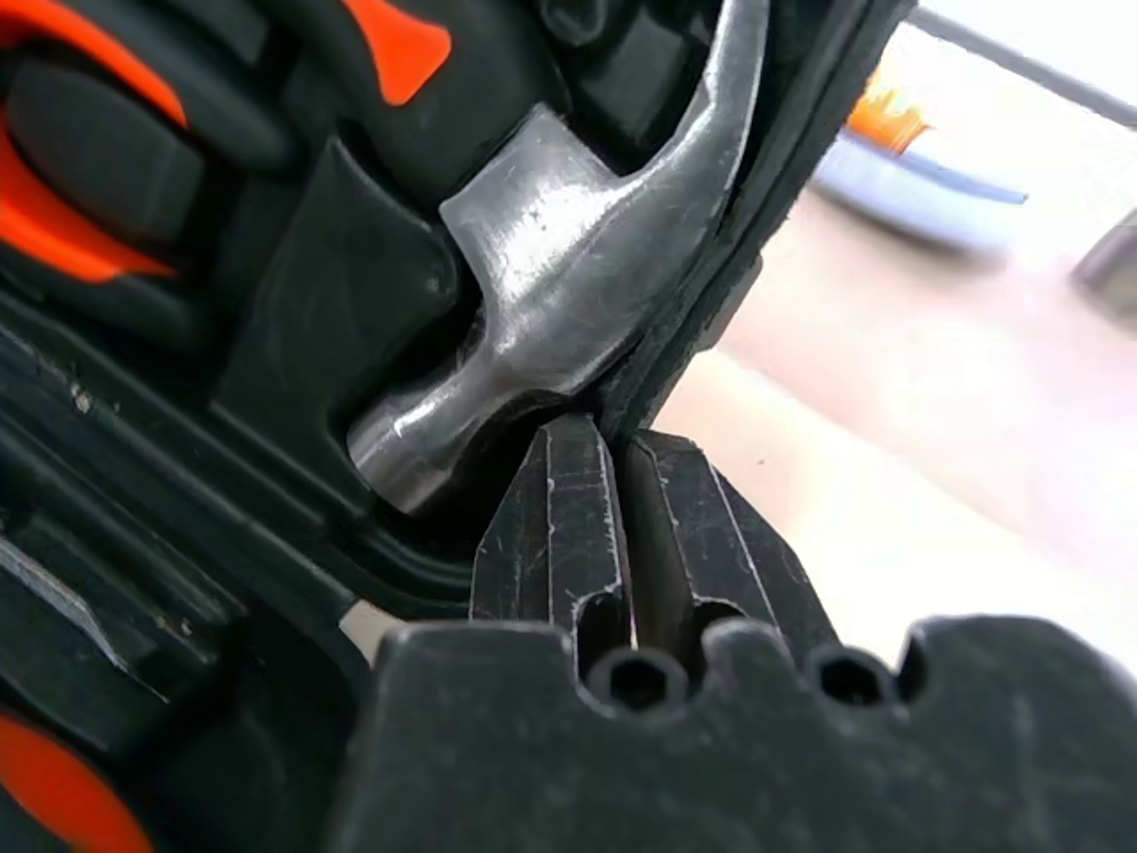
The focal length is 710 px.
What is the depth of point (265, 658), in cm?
13.5
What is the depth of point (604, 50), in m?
0.100
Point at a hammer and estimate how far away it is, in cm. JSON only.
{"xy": [571, 304], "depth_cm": 10.6}
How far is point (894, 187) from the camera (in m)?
0.319
